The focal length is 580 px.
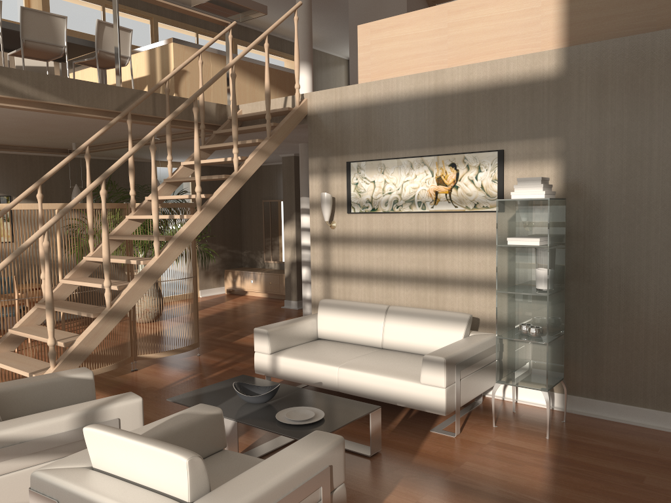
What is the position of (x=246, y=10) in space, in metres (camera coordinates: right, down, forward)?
(-1.26, -3.41, 8.22)

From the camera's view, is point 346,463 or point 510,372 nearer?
point 346,463

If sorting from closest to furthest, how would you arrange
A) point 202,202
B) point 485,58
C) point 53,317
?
point 53,317 → point 485,58 → point 202,202

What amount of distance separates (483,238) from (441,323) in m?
0.80

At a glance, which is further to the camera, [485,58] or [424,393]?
[485,58]

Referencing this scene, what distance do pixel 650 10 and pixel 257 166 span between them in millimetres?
3262

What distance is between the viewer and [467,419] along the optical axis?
425 centimetres

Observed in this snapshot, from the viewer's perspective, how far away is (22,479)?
269cm

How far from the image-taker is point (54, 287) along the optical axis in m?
4.80

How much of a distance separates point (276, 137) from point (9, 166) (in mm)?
4562

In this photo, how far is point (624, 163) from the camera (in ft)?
13.3

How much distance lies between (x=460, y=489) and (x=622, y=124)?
269cm

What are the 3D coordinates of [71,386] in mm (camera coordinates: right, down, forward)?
(-1591, 812, 3505)

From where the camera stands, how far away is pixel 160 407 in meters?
4.62

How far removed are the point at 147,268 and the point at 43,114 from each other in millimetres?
2177

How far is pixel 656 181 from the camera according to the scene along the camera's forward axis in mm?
3940

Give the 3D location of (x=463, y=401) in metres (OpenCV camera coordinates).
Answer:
(0.88, 1.03, 4.00)

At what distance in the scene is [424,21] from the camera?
512 centimetres

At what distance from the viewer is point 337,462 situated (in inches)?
96.6

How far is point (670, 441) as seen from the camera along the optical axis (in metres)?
3.80

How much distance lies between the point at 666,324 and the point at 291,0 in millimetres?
8194

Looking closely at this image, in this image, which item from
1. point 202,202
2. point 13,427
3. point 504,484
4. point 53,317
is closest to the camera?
point 13,427
